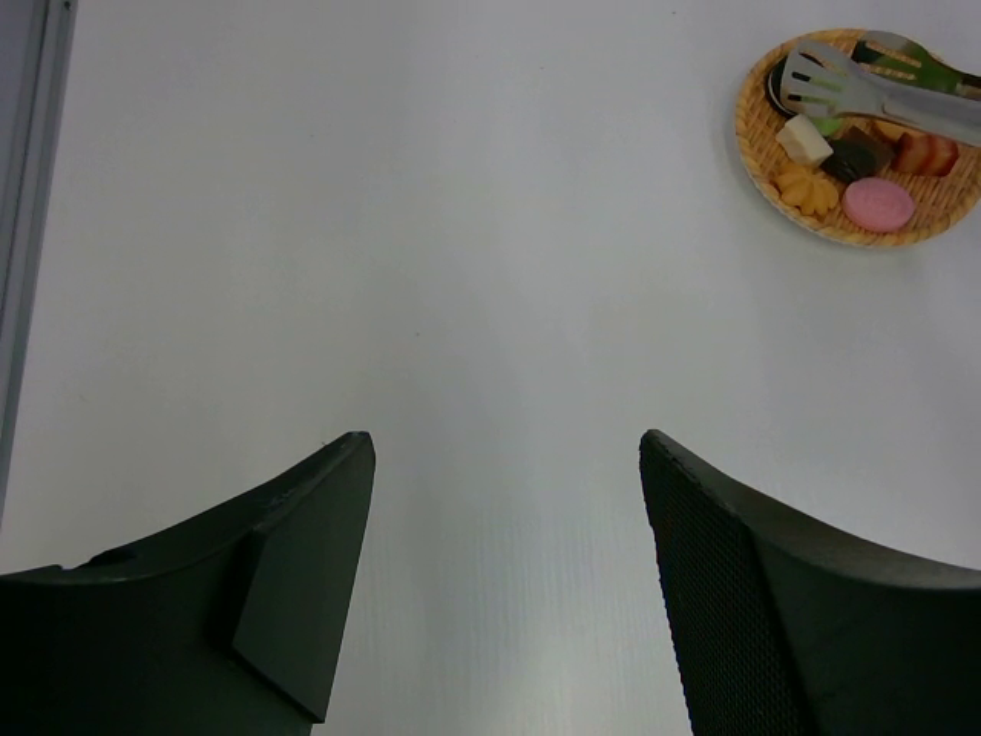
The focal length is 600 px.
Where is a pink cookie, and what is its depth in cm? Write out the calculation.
Position in the image: (877, 206)
Opposite edges: (846, 189), (908, 220)
Size in pixels = √((908 - 846)² + (220 - 189)²) = 69 px
Actual size ≈ 4.4 cm
Depth = focal length · actual size / size in pixels = 600 · 4.4 / 69 = 38.3 cm
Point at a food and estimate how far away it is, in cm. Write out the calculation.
Position in the image: (805, 187)
Opposite edges: (778, 174), (834, 206)
Size in pixels = √((834 - 778)² + (206 - 174)²) = 64 px
Actual size ≈ 4.3 cm
Depth = focal length · actual size / size in pixels = 600 · 4.3 / 64 = 40.3 cm
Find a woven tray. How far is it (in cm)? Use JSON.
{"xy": [948, 198], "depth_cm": 40.5}
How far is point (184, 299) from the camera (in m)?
0.41
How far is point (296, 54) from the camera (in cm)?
46.4
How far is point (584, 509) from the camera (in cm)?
36.9
